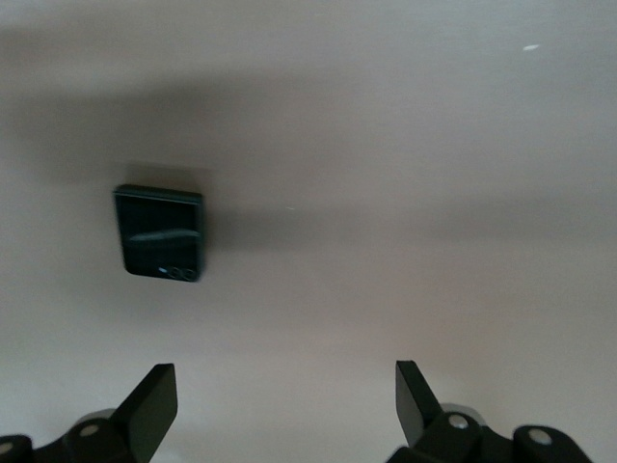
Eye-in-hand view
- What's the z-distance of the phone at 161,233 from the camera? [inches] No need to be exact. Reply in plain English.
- The phone at 161,233 appears at a camera distance of 12 inches.
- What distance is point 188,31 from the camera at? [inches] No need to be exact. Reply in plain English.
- Point 188,31 sits 10 inches from the camera.
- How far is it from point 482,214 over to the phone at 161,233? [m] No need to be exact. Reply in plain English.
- The distance from point 482,214 to the phone at 161,233 is 0.27 meters.
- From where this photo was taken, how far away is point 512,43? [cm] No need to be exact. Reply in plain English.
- The depth of point 512,43 is 25 centimeters.
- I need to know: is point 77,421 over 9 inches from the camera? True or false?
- true
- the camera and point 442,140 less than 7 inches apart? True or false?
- false
